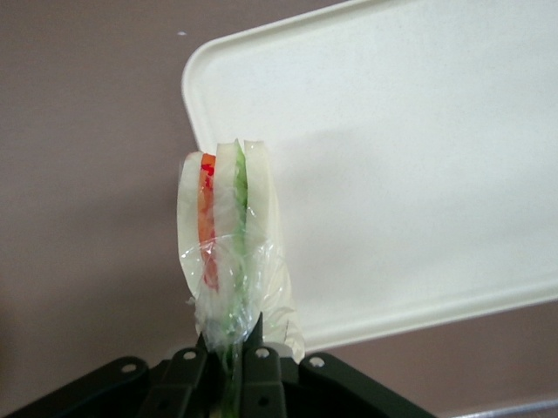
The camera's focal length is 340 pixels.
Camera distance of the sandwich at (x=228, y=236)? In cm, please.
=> 14.1 centimeters
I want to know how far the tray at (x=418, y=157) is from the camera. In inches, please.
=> 10.8 inches
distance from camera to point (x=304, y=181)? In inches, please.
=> 11.0 inches
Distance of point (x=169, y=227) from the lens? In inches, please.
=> 11.5 inches
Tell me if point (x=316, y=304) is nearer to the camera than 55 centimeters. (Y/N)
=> Y
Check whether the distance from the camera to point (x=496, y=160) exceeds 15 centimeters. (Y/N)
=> Y
